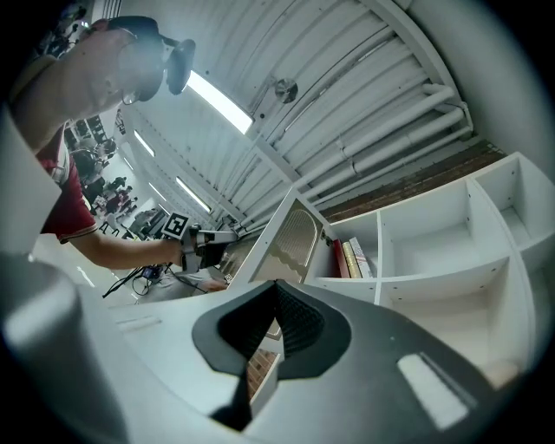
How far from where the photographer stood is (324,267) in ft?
1.933

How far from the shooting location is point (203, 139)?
1917 mm

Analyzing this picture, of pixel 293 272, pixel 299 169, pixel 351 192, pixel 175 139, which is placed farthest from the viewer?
pixel 175 139

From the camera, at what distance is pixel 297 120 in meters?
1.213

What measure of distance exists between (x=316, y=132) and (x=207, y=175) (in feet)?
8.045

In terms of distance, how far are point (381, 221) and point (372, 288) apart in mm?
265

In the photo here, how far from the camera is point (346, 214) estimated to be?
1.117m

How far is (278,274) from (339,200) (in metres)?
1.152

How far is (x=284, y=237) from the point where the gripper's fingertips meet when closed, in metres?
0.417

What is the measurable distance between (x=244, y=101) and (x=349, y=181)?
4.864ft

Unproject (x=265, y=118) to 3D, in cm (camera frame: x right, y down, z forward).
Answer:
(-14.2, -116.8, 130.5)

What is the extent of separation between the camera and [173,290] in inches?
34.38

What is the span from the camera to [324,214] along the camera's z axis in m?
1.413

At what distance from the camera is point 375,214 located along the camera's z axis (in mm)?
513

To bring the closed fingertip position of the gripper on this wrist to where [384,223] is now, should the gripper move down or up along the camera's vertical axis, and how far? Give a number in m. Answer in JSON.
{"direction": "up", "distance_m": 0.032}

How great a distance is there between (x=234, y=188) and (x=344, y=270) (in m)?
2.525

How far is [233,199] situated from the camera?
2.915 m

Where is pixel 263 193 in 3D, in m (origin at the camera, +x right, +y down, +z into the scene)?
(-0.266, -0.445, 2.314)

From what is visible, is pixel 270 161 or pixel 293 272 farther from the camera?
pixel 270 161

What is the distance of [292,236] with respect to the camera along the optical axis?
54.3cm

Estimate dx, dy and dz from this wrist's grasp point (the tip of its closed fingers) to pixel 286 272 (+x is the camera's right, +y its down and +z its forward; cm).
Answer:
(4.0, 15.3, 36.9)

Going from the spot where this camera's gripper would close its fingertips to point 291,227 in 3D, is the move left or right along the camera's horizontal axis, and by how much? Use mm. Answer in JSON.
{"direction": "right", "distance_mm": 66}

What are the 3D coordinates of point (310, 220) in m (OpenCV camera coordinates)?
(0.163, 0.010, 0.636)

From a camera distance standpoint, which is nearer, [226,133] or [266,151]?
[266,151]

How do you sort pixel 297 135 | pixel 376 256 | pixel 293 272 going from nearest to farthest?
pixel 293 272, pixel 376 256, pixel 297 135

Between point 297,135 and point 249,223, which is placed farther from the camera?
point 249,223

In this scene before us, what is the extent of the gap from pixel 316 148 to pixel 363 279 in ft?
4.651
